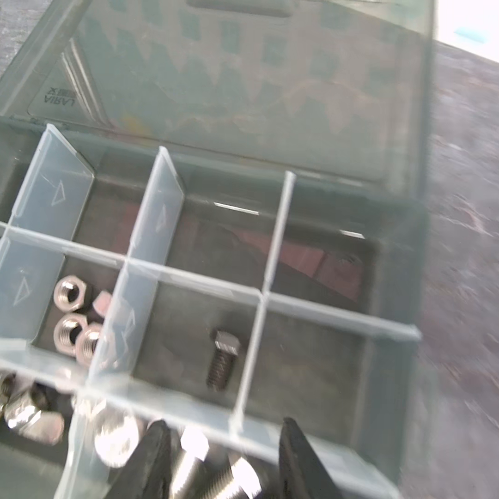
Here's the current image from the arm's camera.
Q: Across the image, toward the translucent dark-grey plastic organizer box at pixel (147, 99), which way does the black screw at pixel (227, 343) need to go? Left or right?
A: left
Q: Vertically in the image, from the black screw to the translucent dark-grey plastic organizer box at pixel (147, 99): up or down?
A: up
